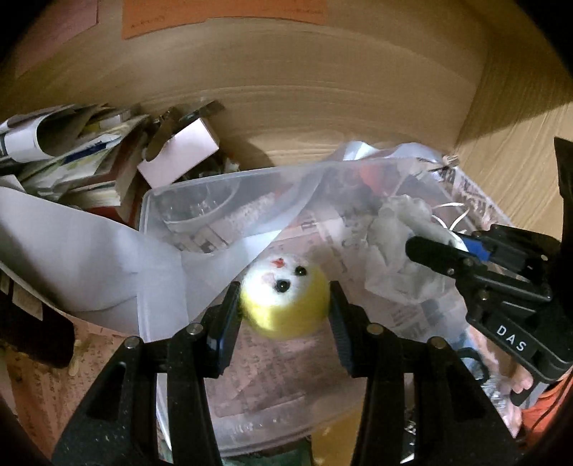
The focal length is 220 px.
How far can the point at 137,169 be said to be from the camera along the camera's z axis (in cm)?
16.1

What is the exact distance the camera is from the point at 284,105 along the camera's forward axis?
22.3 centimetres

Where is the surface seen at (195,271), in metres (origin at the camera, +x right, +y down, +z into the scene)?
(-0.079, 0.035, 0.177)

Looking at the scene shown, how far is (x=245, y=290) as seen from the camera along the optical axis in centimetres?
9.8

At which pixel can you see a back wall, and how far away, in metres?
(322, 72), 0.198 metres

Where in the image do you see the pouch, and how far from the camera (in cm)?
[398, 247], 14.0 cm

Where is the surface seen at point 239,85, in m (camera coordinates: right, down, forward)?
(-0.049, -0.153, 0.191)

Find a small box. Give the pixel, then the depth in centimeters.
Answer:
(179, 158), 16.3 centimeters

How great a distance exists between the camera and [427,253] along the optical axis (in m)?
0.118

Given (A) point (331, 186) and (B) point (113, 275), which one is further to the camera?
(A) point (331, 186)

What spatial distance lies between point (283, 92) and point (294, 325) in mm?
230

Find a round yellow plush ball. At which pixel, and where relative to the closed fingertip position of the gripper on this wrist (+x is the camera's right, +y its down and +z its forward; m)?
(285,301), offset (0.000, -0.005, -0.040)

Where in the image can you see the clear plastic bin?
(172, 194)

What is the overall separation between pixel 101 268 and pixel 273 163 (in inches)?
9.26

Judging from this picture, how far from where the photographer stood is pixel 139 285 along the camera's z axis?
3.63 inches

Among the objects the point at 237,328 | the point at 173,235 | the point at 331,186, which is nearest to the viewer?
the point at 237,328

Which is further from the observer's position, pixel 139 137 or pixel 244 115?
pixel 244 115

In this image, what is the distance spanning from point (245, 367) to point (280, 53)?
0.938 feet

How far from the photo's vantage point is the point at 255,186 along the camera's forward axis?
0.170 metres

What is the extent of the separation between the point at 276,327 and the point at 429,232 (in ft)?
0.371

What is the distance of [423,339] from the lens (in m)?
0.154

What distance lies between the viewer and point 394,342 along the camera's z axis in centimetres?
6.4
